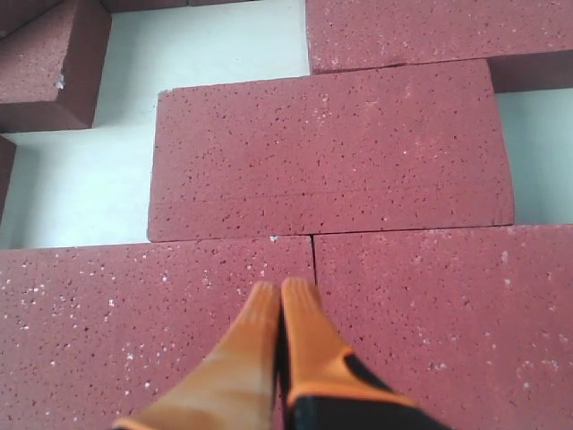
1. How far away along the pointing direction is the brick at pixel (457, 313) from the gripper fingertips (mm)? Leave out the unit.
114
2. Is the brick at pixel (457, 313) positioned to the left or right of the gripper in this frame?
right
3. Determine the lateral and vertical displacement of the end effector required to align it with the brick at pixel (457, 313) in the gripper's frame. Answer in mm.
100 right, then 81 down
